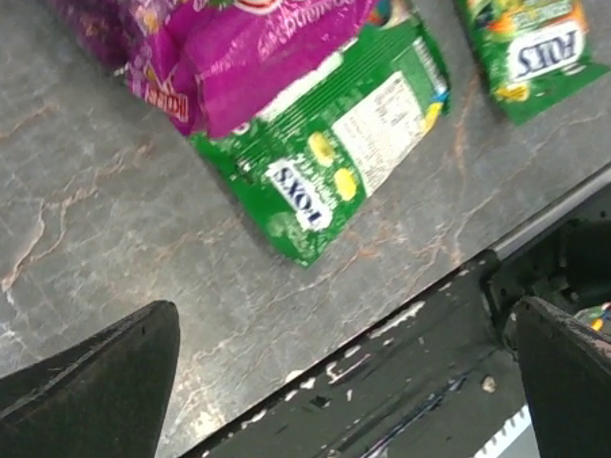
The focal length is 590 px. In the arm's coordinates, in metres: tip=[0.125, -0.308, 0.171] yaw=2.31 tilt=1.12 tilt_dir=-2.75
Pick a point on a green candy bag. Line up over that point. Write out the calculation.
Green candy bag: at (305, 161)
Going straight down, the gripper lands at: (155, 315)
Gap right in the picture ≈ 0.068 m
Gap up in the picture ≈ 0.079 m
Picture right, in the arm's axes = (cos(yaw), sin(yaw)) = (cos(2.31), sin(2.31)) = (-0.674, 0.739)
Picture up, in the arm's axes = (-sin(yaw), cos(yaw)) = (-0.739, -0.674)
Move = gap right · picture right + gap up · picture up = 0.068 · (-0.674, 0.739) + 0.079 · (-0.739, -0.674) = (-0.104, -0.003) m
Target = tip + move = (0.125, -0.308) + (-0.104, -0.003) = (0.021, -0.311) m
Distance to move = √((-0.104)² + (-0.003)²) = 0.104 m
Lined up to begin with (within 0.02 m)? 0.104 ≥ 0.02, so no
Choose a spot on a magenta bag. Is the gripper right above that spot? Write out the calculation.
Magenta bag: at (209, 8)
Going straight down, the gripper lands at: (155, 315)
Gap right in the picture ≈ -0.004 m
Gap up in the picture ≈ 0.120 m
Picture right, in the arm's axes = (cos(yaw), sin(yaw)) = (cos(2.31), sin(2.31)) = (-0.674, 0.739)
Picture up, in the arm's axes = (-sin(yaw), cos(yaw)) = (-0.739, -0.674)
Move = gap right · picture right + gap up · picture up = -0.004 · (-0.674, 0.739) + 0.120 · (-0.739, -0.674) = (-0.086, -0.084) m
Target = tip + move = (0.125, -0.308) + (-0.086, -0.084) = (0.039, -0.392) m
Distance to move = √((-0.086)² + (-0.084)²) = 0.120 m
Lined up (within 0.02 m)? 0.120 ≥ 0.02, so no
